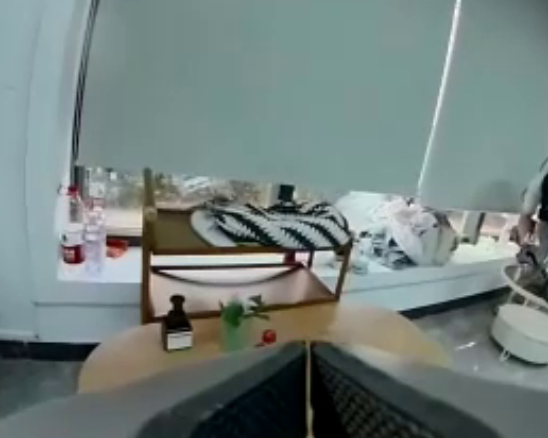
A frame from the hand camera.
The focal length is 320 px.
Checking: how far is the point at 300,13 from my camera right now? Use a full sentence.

The camera sees the point at 300,13 at a depth of 119.2 centimeters.

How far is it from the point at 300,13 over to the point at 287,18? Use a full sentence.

The direct distance between the point at 300,13 and the point at 287,18 works out to 6.3 centimeters.

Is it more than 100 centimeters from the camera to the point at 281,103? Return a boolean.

true

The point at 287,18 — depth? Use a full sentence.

From the look of it, the point at 287,18 is 118.3 centimeters from the camera.

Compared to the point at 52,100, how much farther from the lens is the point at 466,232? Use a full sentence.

The offset in depth of the point at 466,232 relative to the point at 52,100 is 143.5 centimeters.

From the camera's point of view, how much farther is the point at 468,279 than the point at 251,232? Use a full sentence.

The point at 468,279 sits deeper in the scene than the point at 251,232, by 104.9 centimeters.

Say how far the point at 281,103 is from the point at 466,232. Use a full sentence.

The vector from the point at 281,103 to the point at 466,232 has a length of 190.1 centimeters.

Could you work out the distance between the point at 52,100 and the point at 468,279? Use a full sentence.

Measured point to point, the point at 52,100 and the point at 468,279 are 245.3 centimeters apart.

